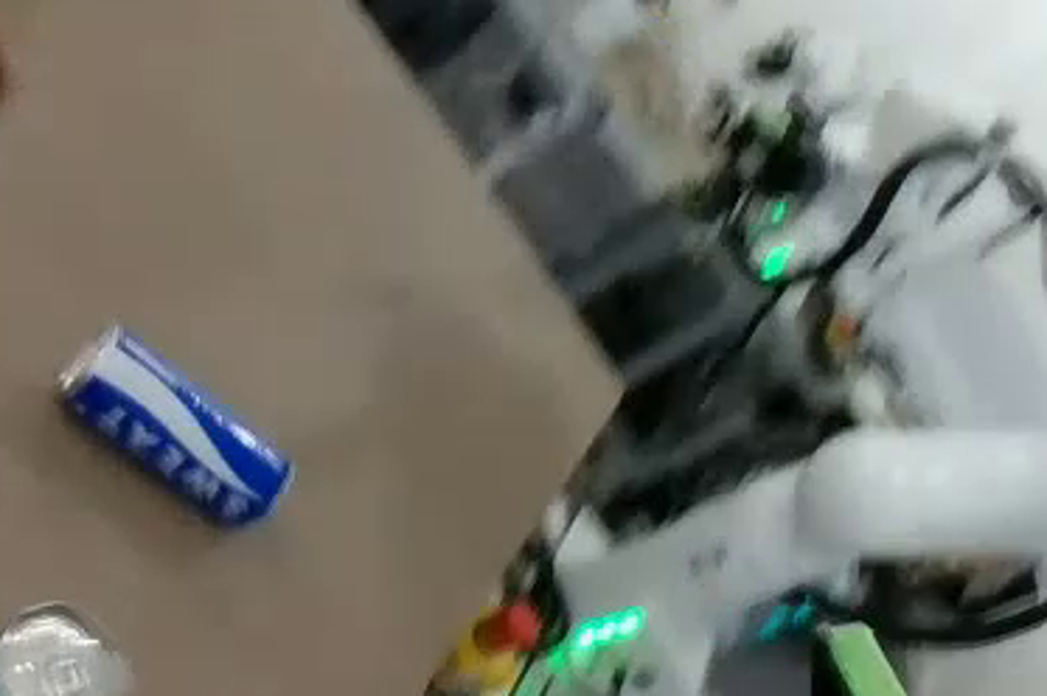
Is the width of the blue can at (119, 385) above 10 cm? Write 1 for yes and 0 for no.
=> 0
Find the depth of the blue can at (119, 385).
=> 52 cm
